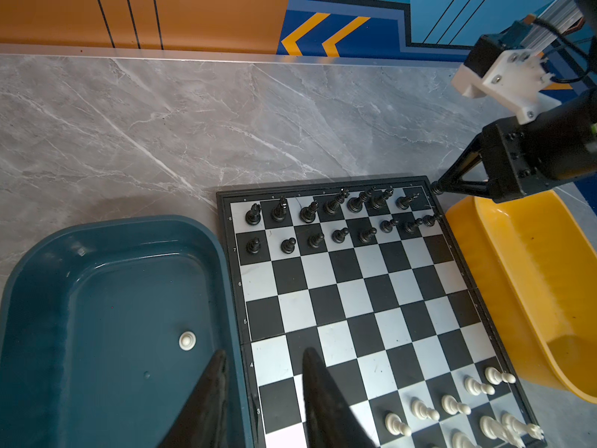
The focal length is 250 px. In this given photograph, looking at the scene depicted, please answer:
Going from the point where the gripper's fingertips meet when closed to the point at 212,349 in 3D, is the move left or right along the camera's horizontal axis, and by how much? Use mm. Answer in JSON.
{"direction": "left", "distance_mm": 75}

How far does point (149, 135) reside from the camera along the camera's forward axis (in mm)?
309

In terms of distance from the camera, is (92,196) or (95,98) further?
(95,98)

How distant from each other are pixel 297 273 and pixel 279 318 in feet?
0.166

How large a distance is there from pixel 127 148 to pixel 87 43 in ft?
0.693

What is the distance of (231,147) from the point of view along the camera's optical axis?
0.343m

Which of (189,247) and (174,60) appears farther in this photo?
(174,60)

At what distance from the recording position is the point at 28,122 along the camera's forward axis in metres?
0.264

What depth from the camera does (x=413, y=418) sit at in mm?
273

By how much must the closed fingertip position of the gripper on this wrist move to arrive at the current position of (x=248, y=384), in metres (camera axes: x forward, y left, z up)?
(0.138, 0.034, -0.090)

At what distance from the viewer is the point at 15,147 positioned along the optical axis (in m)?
0.250

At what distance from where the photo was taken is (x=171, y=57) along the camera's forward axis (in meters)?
0.366

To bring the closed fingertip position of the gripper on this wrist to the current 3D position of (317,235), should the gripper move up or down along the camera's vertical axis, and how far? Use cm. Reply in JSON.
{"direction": "up", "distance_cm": 3.8}

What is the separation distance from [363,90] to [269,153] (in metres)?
0.235

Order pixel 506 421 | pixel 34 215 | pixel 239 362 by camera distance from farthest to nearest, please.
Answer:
pixel 506 421 → pixel 34 215 → pixel 239 362

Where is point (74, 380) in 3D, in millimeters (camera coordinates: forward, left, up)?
(201, 199, -130)

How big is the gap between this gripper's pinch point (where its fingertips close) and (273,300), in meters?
0.176

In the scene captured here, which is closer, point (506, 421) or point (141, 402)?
point (141, 402)

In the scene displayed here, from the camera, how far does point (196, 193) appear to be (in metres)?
0.302

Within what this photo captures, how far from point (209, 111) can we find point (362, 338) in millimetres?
342

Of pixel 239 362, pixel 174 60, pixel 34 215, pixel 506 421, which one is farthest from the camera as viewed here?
pixel 174 60

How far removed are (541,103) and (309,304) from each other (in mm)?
280

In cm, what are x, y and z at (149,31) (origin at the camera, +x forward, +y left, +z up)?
(36.4, 23.6, 28.5)

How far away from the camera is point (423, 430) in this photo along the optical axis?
10.74 inches

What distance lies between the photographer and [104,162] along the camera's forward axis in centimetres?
27.8

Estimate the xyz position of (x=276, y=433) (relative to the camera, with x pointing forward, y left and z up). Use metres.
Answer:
(0.228, 0.021, -0.176)

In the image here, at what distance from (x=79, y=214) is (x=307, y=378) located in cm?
30.2
